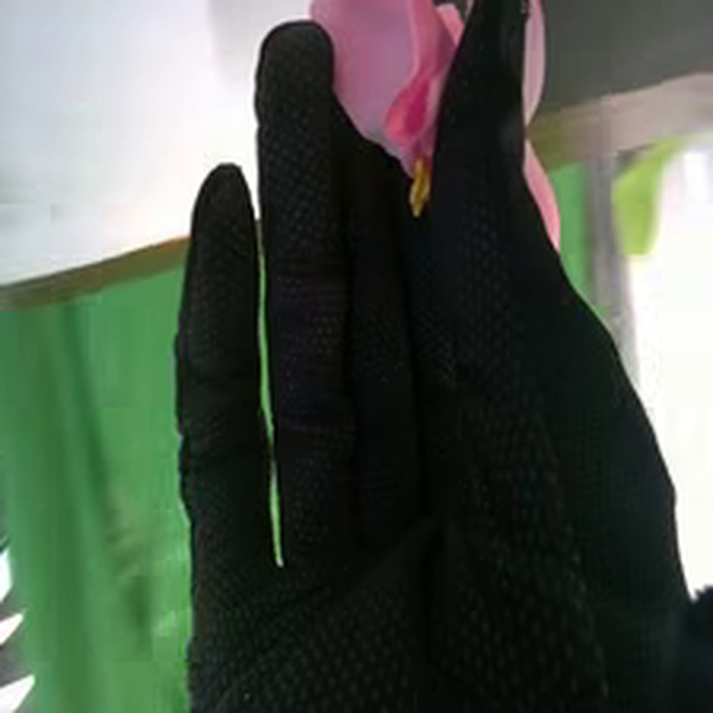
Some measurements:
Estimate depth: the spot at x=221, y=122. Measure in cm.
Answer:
About 19.2 centimetres
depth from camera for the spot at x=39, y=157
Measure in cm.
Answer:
About 17.7 centimetres
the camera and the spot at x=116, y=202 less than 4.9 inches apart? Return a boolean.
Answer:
False
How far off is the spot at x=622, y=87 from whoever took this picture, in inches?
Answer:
About 12.2 inches
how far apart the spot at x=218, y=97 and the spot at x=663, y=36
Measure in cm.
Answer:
About 31.6 centimetres
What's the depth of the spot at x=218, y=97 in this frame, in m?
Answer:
About 0.176 metres
